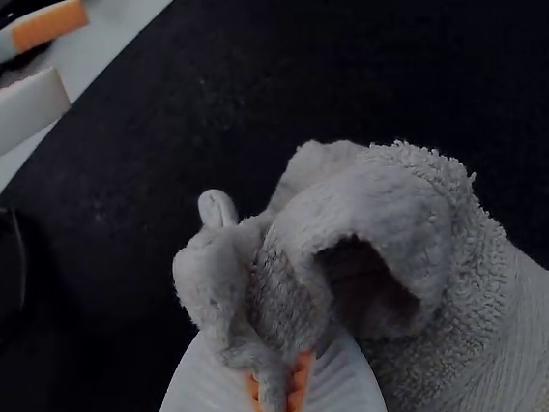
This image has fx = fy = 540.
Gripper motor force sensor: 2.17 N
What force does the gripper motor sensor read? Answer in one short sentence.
The gripper motor force sensor reads 2.17 N.
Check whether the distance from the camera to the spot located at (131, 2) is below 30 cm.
No
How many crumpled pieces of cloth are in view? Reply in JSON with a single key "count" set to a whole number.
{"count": 1}
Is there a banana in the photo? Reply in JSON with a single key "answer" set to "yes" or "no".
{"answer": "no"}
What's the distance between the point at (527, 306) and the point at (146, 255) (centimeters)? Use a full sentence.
Between the point at (527, 306) and the point at (146, 255), the distance is 19.3 cm.
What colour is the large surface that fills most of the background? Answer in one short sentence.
The large surface is black.
